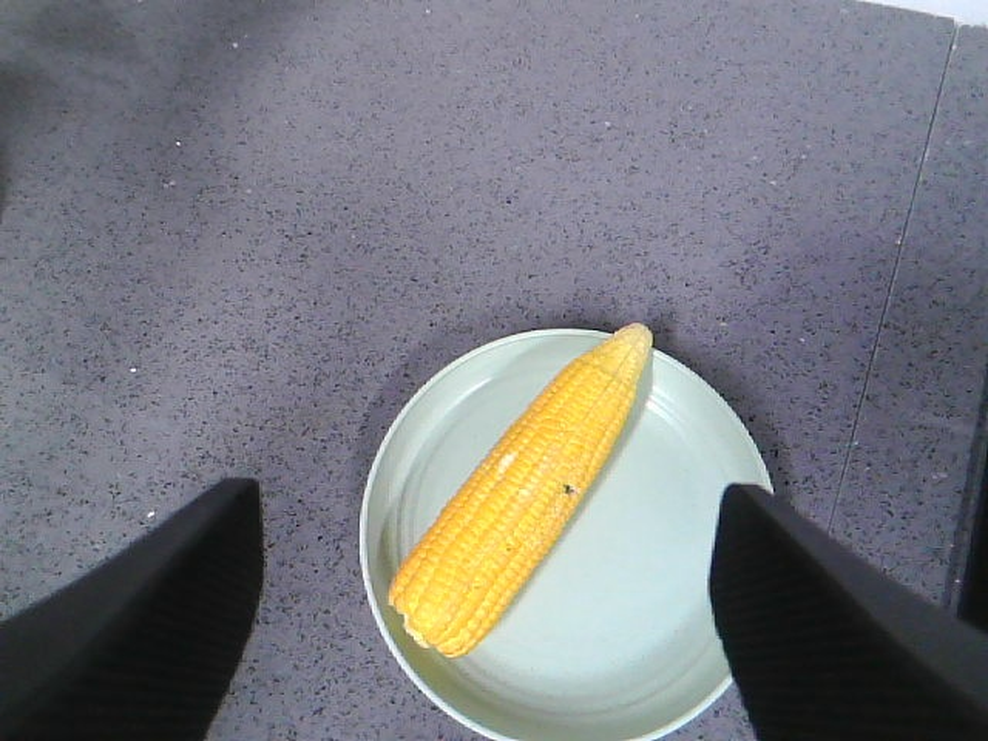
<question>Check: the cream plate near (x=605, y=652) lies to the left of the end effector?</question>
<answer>nope</answer>
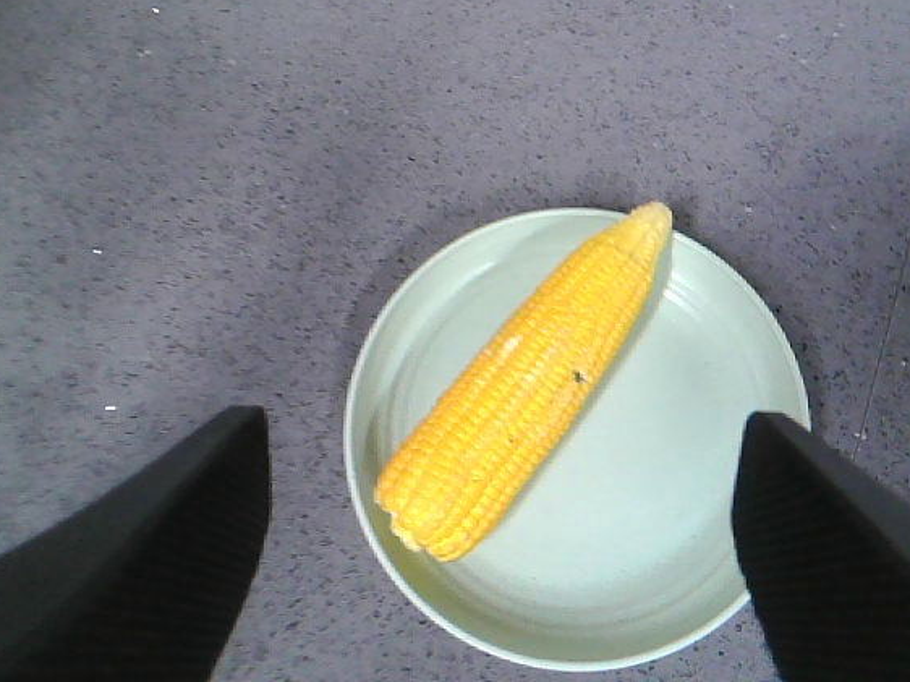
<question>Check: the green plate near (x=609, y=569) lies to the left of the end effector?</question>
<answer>nope</answer>
